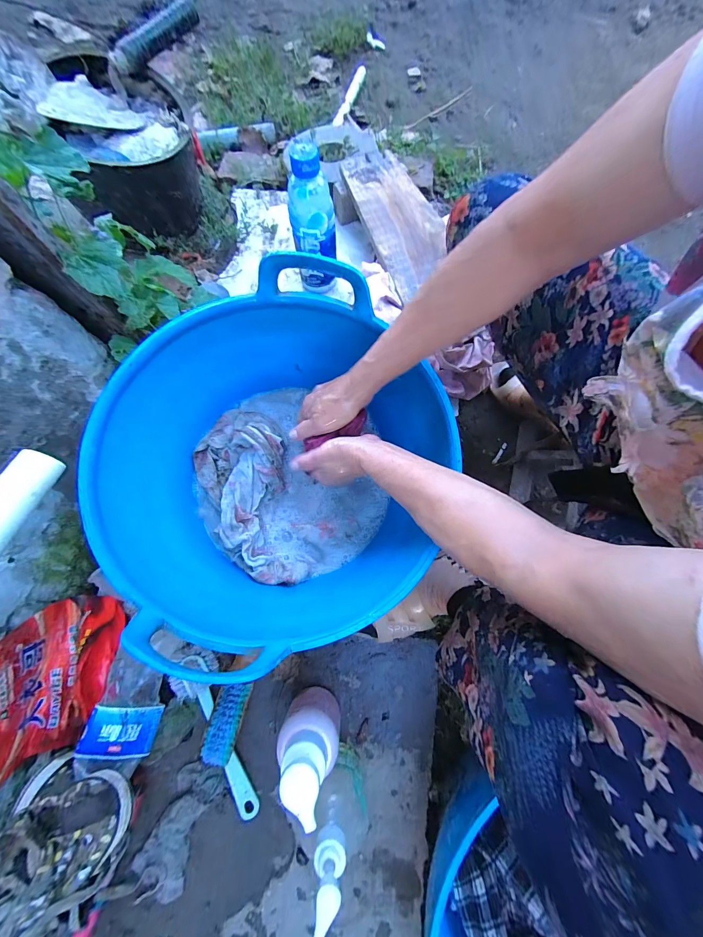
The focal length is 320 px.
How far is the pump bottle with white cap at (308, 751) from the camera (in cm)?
36.9
